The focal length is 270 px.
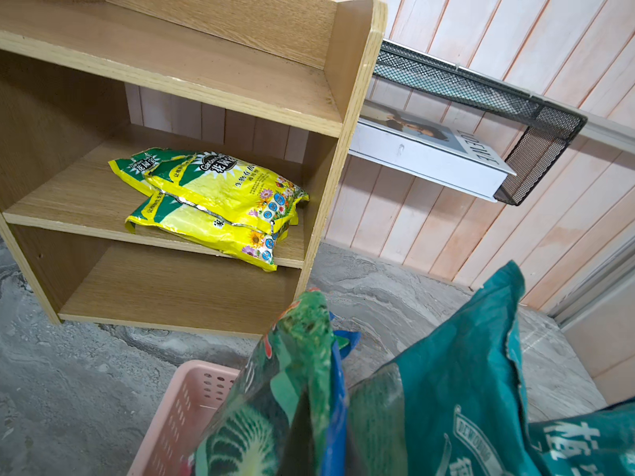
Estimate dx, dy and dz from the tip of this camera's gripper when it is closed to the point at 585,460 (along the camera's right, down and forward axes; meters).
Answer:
(0.156, 0.070, 0.058)

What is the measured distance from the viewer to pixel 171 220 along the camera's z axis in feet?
0.851

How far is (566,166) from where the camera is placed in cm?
49.2

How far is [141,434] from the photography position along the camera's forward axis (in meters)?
0.297

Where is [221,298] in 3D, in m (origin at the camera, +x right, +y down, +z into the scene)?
(-0.154, 0.091, 0.428)

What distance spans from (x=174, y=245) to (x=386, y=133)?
28.4 cm

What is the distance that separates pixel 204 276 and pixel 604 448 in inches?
18.50

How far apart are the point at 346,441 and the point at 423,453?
0.341 feet

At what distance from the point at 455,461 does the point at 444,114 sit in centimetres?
47.7

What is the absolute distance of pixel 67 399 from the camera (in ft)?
1.000

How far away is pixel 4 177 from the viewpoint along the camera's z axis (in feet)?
0.857

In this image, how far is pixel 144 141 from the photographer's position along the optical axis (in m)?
0.422

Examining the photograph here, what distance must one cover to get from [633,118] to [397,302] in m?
0.502

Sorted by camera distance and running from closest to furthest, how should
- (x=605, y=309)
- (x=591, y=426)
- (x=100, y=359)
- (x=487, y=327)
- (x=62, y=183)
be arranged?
(x=487, y=327) < (x=591, y=426) < (x=62, y=183) < (x=100, y=359) < (x=605, y=309)

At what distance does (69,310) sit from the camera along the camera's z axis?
0.358m

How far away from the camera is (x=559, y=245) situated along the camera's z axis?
1.894 ft

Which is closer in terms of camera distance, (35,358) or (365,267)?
(35,358)

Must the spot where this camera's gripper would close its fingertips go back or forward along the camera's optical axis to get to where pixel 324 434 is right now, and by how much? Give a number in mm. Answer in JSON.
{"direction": "back", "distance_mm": 29}

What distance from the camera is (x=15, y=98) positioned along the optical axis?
0.264m

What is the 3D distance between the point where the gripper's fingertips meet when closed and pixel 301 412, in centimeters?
2.1

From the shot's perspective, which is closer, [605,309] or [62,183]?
[62,183]

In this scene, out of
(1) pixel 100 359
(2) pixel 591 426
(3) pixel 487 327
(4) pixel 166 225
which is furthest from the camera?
(1) pixel 100 359

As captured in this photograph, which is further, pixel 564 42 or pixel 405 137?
pixel 564 42

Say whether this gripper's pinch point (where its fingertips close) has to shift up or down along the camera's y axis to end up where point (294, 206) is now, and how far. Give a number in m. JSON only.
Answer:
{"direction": "up", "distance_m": 0.086}

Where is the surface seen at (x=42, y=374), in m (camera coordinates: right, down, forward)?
(-0.327, 0.152, 0.316)

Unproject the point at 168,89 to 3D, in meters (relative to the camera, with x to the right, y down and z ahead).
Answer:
(-0.111, -0.103, 0.202)

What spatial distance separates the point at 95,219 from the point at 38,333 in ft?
0.656
